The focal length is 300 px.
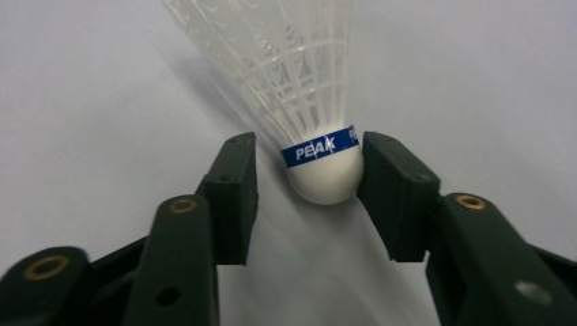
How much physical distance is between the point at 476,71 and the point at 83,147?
0.167m

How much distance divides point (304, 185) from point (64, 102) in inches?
4.20

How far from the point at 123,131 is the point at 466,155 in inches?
5.45

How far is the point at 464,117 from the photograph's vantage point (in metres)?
0.122

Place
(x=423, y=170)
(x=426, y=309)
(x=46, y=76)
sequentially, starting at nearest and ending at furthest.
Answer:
(x=423, y=170) → (x=426, y=309) → (x=46, y=76)

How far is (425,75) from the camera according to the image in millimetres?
127

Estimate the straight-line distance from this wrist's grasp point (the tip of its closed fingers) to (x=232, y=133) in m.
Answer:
0.037

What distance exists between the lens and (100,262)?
0.061 metres

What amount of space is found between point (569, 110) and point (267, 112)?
128 mm

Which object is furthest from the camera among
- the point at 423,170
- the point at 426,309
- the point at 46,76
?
the point at 46,76

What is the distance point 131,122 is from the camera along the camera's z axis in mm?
120

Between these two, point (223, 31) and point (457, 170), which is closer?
point (223, 31)

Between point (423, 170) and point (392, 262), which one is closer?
point (423, 170)

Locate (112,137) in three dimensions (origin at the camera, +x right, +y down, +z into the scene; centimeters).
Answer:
(-7.1, -1.0, 11.9)

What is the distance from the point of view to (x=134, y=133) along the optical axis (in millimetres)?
119

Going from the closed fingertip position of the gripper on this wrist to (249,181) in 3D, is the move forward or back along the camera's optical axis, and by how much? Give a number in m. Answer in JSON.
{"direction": "back", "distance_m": 0.028}

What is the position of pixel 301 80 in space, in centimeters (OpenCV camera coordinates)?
(0.4, -2.5, 9.2)

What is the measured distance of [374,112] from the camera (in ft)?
0.401

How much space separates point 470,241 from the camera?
0.058 meters

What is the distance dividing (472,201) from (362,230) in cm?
4.6

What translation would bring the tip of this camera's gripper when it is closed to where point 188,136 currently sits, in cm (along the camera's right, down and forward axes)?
(-4.9, -1.7, 0.7)

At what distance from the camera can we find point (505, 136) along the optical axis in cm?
12.0

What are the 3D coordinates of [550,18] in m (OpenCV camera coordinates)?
(0.120, -0.066, 0.134)

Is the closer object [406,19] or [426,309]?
[426,309]

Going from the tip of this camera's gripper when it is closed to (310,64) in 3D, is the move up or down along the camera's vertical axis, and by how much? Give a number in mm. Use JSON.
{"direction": "up", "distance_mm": 37}

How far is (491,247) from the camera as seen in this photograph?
56 millimetres

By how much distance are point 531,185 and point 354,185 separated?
0.249ft
